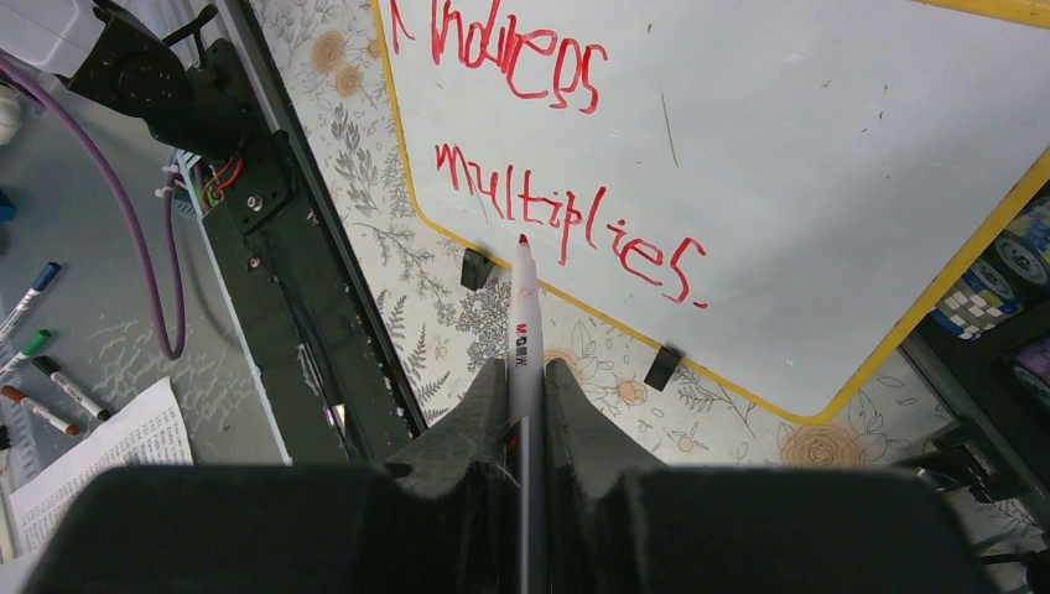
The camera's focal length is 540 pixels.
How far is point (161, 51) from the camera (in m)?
0.401
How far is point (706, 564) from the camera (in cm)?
2.9
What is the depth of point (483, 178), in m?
0.325
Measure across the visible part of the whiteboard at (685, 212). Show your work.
Real size ~ 32.5 cm
Edge pixels: (417, 212), (1017, 212)
Size in the image = 1017 - 417 = 600 px
